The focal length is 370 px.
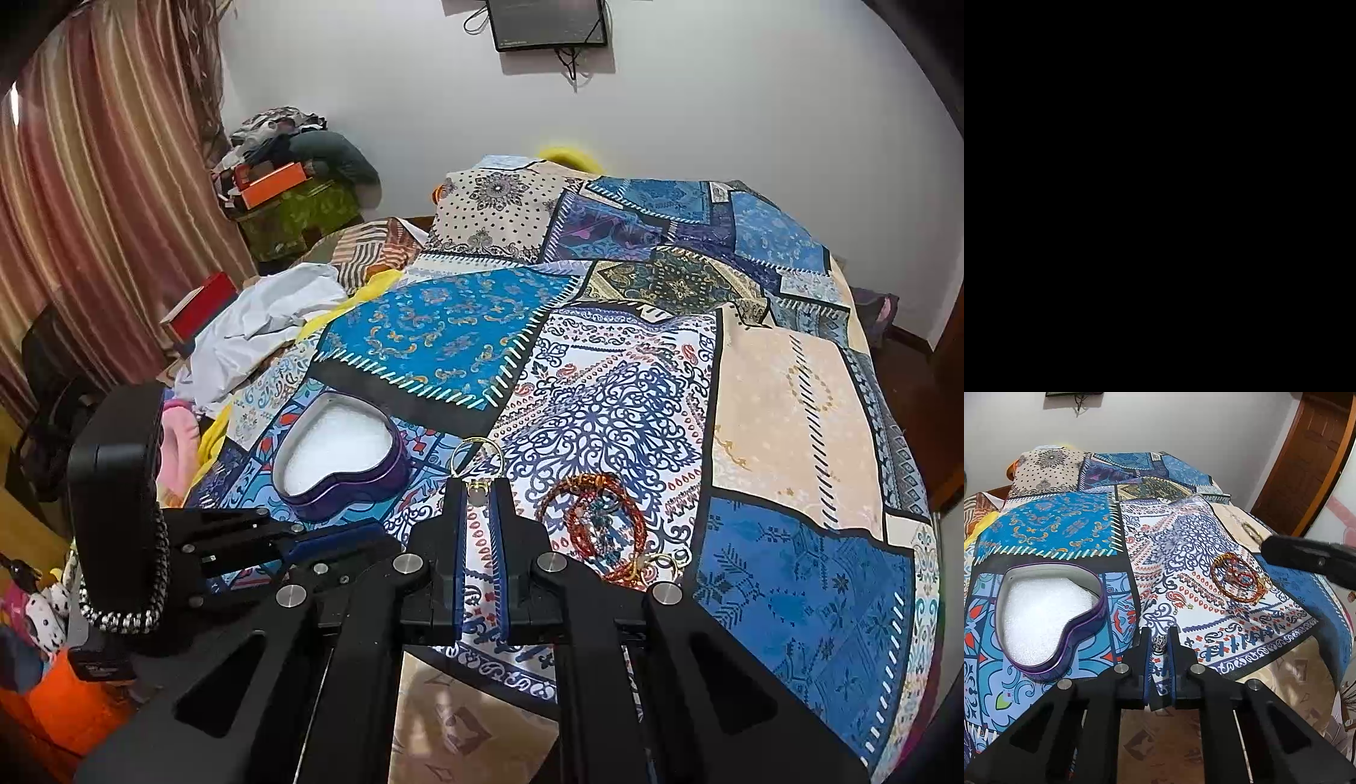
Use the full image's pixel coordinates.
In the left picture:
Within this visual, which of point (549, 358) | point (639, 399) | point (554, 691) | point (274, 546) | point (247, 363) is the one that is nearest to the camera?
point (554, 691)

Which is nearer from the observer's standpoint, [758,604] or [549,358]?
[758,604]

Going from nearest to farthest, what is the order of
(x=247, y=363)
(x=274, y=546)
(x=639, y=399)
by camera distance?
(x=274, y=546)
(x=639, y=399)
(x=247, y=363)

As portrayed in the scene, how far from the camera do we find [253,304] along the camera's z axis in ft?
2.566

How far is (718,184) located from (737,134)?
678mm

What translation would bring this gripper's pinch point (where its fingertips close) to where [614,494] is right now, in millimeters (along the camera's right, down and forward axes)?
(73, 13, 50)

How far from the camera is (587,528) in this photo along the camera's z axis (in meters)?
0.172

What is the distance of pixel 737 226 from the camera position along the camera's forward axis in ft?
1.591

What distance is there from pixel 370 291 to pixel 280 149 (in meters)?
1.179

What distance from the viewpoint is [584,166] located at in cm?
115.1

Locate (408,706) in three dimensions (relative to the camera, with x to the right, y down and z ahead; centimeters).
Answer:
(-2.5, 12.4, 11.1)

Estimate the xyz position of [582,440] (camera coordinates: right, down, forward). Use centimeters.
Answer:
(6.4, 2.4, 20.4)

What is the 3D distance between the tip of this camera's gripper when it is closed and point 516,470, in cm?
7.6

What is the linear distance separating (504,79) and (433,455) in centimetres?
143.0

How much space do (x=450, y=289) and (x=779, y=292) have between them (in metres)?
0.474

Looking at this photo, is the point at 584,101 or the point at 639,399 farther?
the point at 584,101

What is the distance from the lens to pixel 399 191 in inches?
60.52

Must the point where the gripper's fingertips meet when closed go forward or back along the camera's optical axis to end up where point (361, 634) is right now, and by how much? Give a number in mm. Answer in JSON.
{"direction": "back", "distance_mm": 73}

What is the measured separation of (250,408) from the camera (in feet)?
1.297

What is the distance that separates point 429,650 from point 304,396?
10.51 inches

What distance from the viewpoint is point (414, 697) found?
113mm

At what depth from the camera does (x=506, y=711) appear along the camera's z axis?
103mm

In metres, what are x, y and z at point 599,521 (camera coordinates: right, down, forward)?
(0.065, 0.061, 0.172)

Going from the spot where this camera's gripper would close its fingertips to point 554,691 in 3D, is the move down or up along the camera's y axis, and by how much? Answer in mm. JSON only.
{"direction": "down", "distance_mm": 75}

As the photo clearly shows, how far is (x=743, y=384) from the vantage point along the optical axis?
0.222m

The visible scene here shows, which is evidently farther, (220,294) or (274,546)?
(220,294)

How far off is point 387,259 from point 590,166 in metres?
0.849
